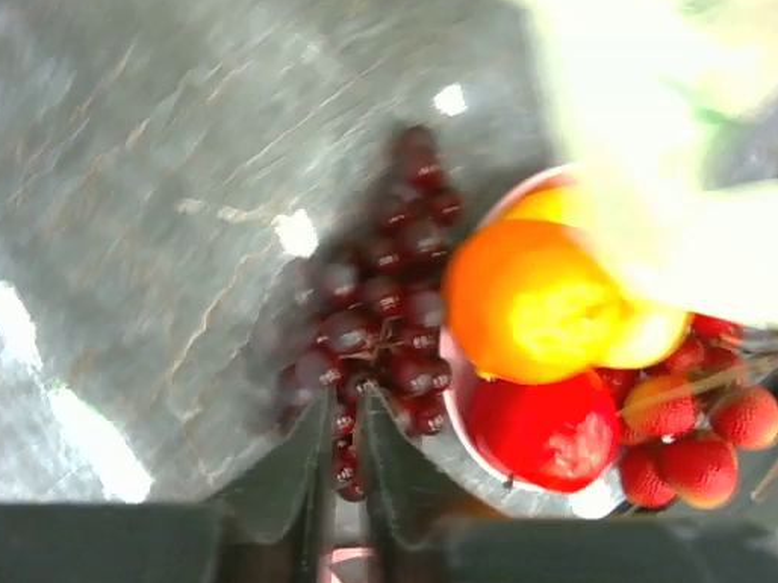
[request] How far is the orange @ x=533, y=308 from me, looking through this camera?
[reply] Depth: 25.4 cm.
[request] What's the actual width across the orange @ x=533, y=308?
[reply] I'd estimate 6.9 cm.
